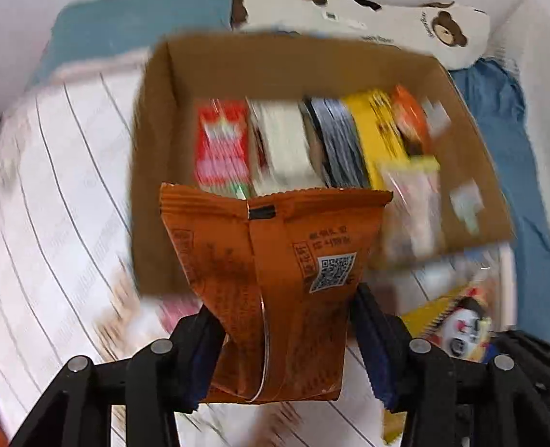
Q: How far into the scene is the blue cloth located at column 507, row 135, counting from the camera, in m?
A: 0.862 m.
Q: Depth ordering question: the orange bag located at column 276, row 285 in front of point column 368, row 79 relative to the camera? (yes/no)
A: Yes.
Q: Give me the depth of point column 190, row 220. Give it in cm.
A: 9.5 cm.
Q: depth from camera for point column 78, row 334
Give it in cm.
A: 28.2 cm.
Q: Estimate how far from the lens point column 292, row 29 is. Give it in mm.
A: 834 mm.
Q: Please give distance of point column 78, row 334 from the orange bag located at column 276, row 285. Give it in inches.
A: 12.7 in.
